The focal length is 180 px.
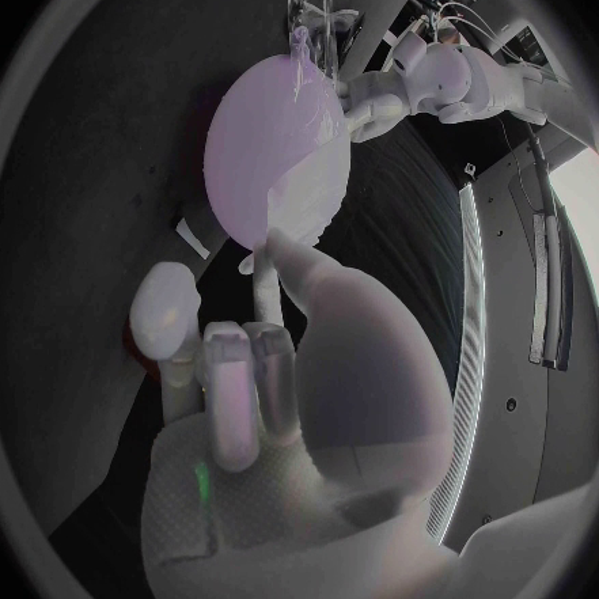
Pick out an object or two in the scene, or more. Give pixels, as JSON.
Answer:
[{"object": "mask", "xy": [310, 184]}]

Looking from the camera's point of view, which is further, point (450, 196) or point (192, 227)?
point (450, 196)

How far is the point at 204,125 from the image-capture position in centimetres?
14.7

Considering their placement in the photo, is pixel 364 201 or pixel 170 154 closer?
pixel 170 154

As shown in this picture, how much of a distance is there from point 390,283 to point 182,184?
1.003 meters

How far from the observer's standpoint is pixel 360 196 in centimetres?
98.2

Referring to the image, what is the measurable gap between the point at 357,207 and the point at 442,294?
849 mm

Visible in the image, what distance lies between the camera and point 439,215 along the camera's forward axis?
4.366 ft

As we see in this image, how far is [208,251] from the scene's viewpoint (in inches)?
12.54

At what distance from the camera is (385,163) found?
1.153 m

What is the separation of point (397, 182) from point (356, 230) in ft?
2.085

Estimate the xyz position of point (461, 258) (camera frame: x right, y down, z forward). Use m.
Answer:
(1.583, -0.330, 1.371)

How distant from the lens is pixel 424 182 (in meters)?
1.338

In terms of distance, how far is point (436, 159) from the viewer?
1.621m

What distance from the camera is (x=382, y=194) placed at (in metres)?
1.060

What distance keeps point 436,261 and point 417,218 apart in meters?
0.305

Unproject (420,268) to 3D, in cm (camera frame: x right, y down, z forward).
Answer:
(81.3, -17.2, 107.3)

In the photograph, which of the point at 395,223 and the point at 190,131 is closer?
the point at 190,131
